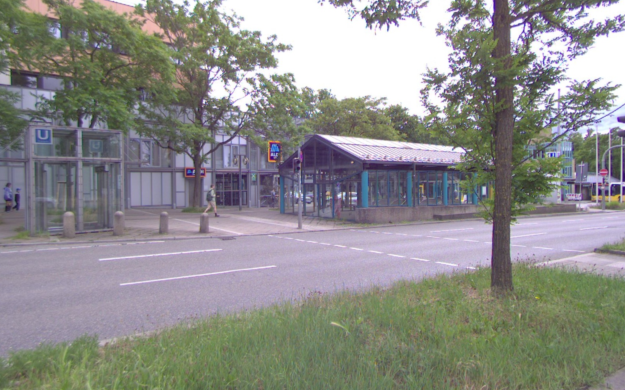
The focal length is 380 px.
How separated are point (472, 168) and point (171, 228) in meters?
11.8

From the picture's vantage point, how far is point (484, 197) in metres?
4.83

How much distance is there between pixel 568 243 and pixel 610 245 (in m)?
1.28

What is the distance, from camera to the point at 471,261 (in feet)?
26.5

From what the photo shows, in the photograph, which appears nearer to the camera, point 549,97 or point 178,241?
point 549,97

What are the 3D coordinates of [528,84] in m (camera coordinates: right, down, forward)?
(2.41, -1.20, 4.40)

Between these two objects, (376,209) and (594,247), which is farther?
(376,209)

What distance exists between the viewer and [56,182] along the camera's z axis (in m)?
20.0

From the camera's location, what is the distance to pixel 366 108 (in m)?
35.5

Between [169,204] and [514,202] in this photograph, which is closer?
[514,202]

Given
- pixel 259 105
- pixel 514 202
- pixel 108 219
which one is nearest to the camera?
pixel 514 202

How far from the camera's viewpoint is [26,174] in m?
11.9

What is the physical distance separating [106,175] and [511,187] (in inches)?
539

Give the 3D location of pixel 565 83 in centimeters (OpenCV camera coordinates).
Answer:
(312, -133, 488)

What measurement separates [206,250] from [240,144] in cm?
2432

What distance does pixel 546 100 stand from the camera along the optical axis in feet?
16.0

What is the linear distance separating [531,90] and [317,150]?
65.1 feet

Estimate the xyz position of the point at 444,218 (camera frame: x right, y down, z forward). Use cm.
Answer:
(716, 124, 2131)

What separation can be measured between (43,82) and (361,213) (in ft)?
89.3

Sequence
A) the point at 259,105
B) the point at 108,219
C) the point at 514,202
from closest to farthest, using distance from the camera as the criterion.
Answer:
1. the point at 514,202
2. the point at 108,219
3. the point at 259,105

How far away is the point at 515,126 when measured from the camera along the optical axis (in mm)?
4877

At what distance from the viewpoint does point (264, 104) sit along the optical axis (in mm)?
24051

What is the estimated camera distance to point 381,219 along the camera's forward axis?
1950 centimetres
